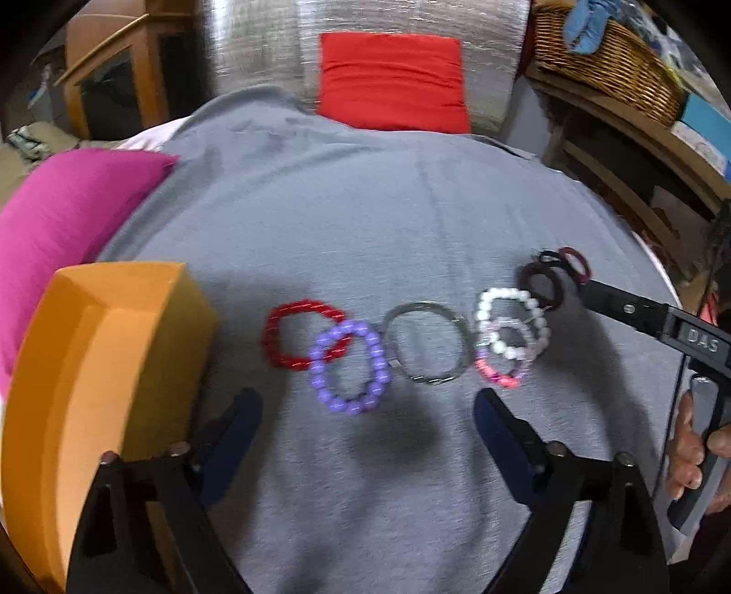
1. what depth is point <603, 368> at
Its depth is about 17.7 centimeters.
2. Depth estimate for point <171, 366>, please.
Approximately 13.0 centimeters.
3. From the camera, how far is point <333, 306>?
The depth is 20.2 centimeters.
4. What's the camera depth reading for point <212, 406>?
I'd say 15.8 centimeters.
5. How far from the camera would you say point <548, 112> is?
I'd estimate 63.4 centimeters.
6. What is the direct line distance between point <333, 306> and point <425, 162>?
That's roughly 30.5 centimeters.
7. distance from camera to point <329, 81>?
53.3 centimeters.
